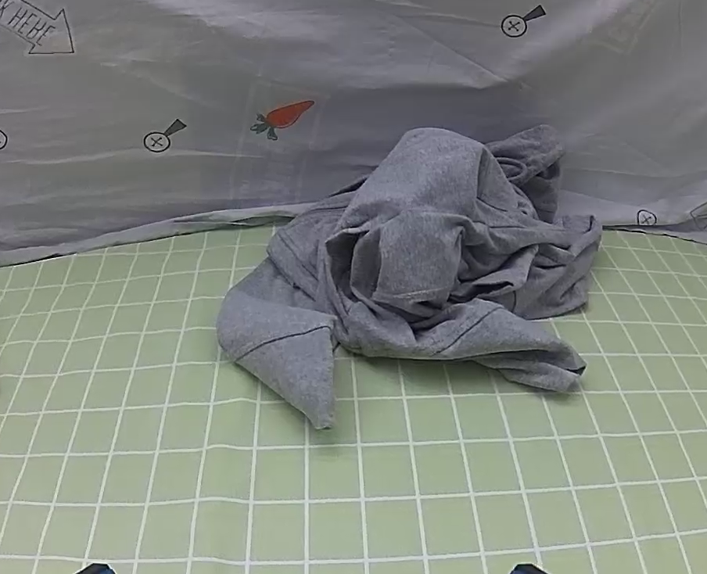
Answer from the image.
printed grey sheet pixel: 313,18
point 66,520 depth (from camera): 35.5 centimetres
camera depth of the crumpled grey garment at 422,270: 46.2 centimetres
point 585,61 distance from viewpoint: 59.9 centimetres
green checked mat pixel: 313,487
